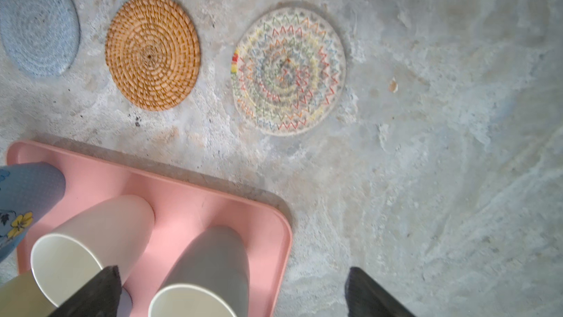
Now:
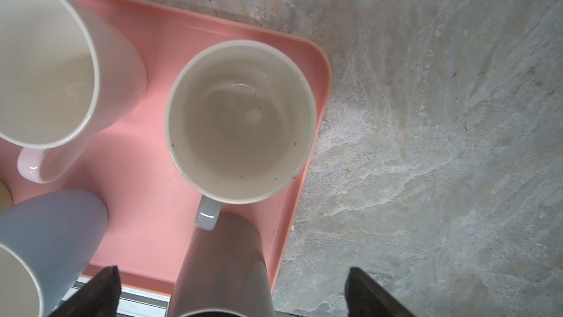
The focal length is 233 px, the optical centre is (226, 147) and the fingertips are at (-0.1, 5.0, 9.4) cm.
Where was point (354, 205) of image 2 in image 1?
out of view
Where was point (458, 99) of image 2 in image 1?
[413, 254]
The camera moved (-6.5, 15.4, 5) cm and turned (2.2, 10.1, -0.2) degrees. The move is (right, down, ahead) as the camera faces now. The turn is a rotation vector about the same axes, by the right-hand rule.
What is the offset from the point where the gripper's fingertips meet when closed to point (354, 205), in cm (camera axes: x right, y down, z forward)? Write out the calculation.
In image 1: out of view, so can't triangulate
Depth ≈ 24.1 cm
Right of the camera ≈ 13.3 cm
Down from the camera ≈ 5.6 cm
Offset = (right, down, depth) - fingertips = (13.3, 5.6, 24.1) - (-0.1, 5.0, 9.4) = (13.4, 0.6, 14.7) cm
Is that point where the fingertips would close? no
